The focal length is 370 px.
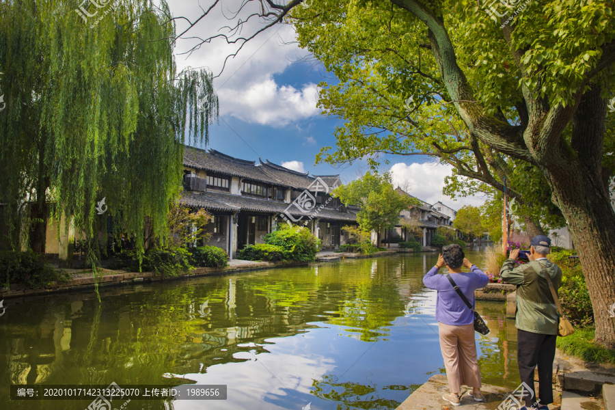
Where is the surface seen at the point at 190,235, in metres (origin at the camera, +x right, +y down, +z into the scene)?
(-4.66, 1.21, 14.82)

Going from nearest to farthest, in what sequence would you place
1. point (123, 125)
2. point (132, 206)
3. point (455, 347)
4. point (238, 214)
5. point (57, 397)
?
point (455, 347) < point (57, 397) < point (123, 125) < point (132, 206) < point (238, 214)

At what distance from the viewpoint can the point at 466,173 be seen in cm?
995

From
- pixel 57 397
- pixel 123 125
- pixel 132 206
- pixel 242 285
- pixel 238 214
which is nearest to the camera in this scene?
pixel 57 397

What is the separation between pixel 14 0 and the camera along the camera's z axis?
7.91 meters

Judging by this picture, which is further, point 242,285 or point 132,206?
point 242,285

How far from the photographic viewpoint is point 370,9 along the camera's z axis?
6137 mm

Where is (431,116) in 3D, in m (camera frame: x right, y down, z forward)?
(4.35, -3.10, 13.05)

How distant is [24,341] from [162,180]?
15.3ft

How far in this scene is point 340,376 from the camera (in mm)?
4824

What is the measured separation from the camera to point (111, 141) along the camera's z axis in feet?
24.8

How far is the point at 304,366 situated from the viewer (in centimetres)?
516

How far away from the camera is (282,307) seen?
897 cm

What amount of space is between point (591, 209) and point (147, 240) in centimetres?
1314

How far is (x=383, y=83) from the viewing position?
9008mm

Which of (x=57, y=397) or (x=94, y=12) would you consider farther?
(x=94, y=12)

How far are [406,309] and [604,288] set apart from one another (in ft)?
16.7

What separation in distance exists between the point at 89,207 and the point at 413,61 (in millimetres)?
7920

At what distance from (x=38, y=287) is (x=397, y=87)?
9757mm

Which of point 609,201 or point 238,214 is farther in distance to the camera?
point 238,214

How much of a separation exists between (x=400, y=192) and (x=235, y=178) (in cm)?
3379

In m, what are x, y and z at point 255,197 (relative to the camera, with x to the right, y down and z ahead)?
(-3.61, -0.50, 25.72)

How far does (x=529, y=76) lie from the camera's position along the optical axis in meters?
3.69
